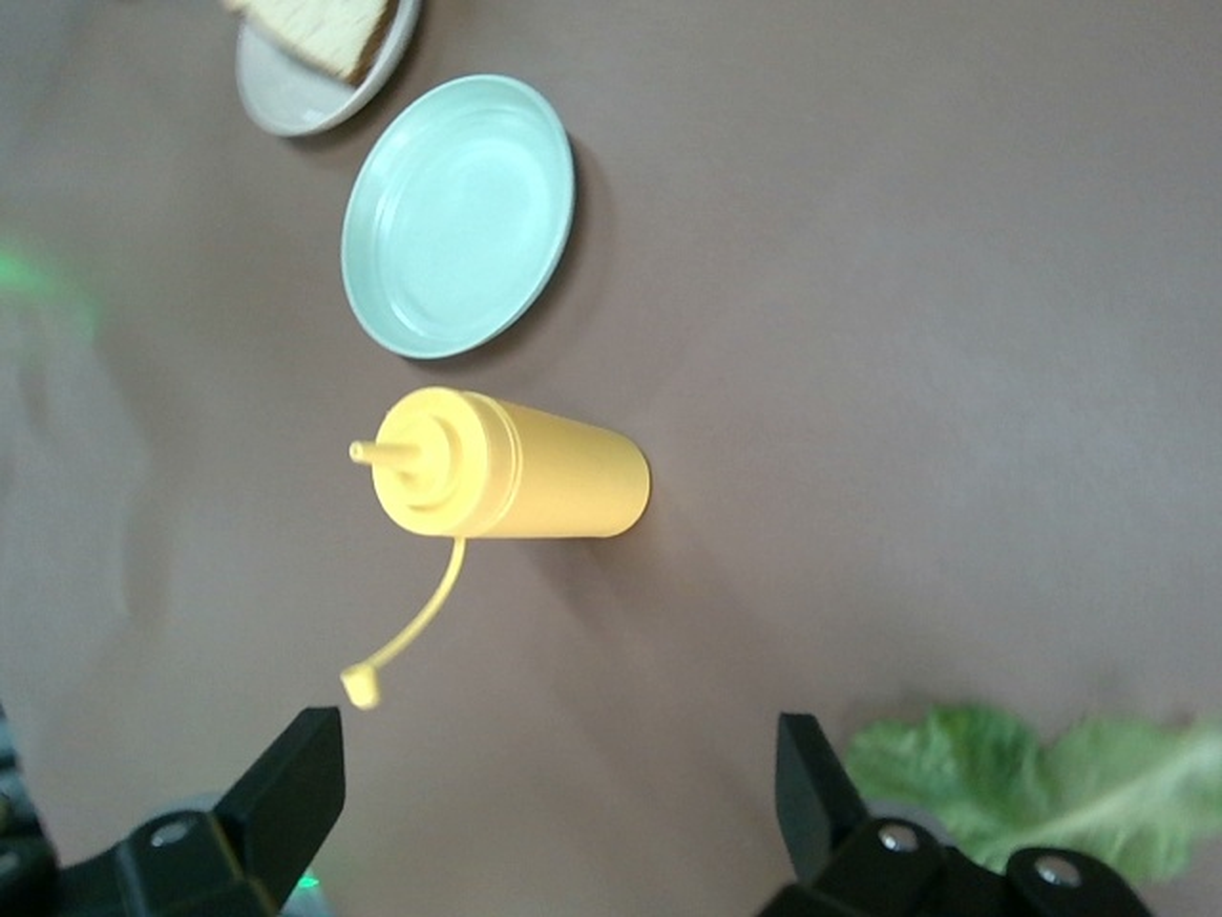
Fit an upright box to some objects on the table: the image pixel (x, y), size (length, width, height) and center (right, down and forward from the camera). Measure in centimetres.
- yellow squeeze bottle: [457, 465]; [13.2, 4.9, 18.4]; [-4.2, 4.5, 36.4] cm
- light blue plate: [459, 216]; [19.2, 19.0, 2.2]; [-11.0, -16.7, 52.2] cm

